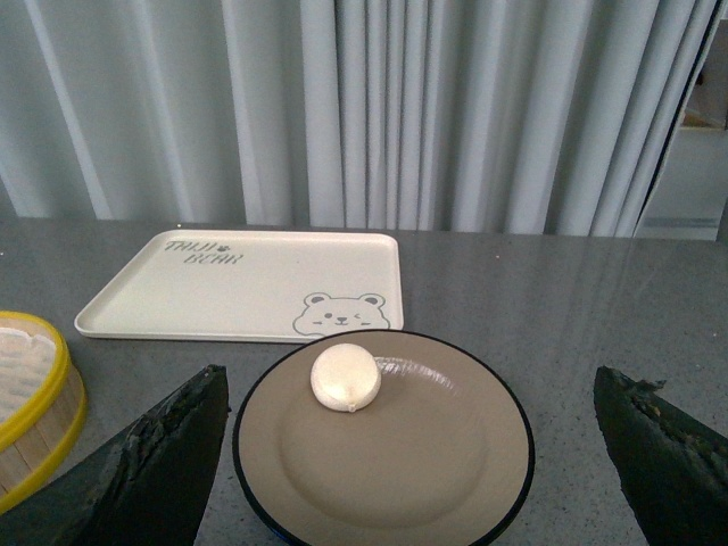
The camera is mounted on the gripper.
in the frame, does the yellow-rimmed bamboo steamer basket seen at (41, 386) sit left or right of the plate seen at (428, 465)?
Left
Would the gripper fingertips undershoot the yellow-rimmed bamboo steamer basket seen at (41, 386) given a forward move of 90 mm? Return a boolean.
True
